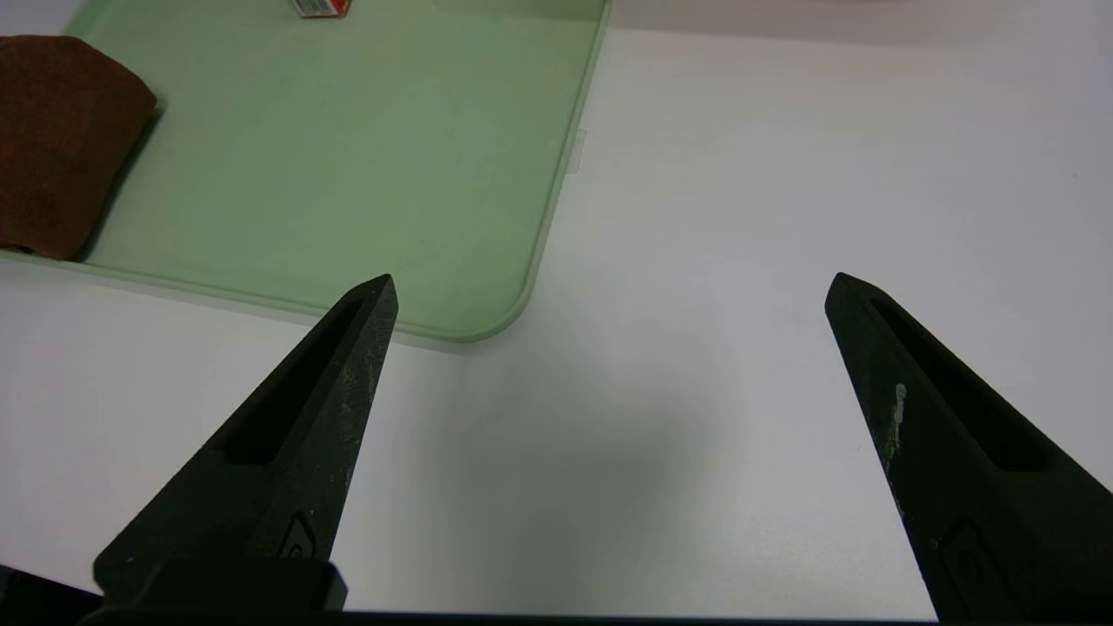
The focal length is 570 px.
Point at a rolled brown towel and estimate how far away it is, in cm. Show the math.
Location: (61, 140)
Opposite edges: (80, 40), (80, 259)
Span in the image = 259 - 40 = 219 px
Physical span ~ 12.4 cm
Depth = focal length * physical span / span in the image = 570 * 12.4 / 219 = 32.3 cm
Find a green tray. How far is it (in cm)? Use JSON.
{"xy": [365, 156], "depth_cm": 32.5}
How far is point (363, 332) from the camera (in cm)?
9.8
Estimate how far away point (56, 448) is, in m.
0.278
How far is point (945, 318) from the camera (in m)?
0.250
